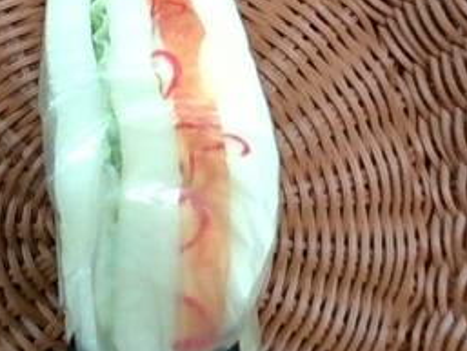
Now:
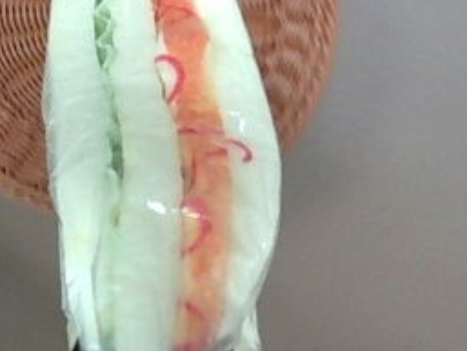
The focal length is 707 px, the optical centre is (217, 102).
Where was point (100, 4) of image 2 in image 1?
moved
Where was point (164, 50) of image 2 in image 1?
moved
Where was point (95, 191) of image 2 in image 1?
moved
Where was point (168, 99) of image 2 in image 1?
moved
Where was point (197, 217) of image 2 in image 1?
moved
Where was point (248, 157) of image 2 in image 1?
moved
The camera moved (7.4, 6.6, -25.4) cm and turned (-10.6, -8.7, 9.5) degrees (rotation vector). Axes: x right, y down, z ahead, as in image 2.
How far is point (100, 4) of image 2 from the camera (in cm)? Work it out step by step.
Match in image 1: it moved, so can't triangulate
Estimated depth ≈ 19.0 cm
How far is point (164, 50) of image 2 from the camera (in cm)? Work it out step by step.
Match in image 1: it moved, so can't triangulate
Estimated depth ≈ 17.4 cm
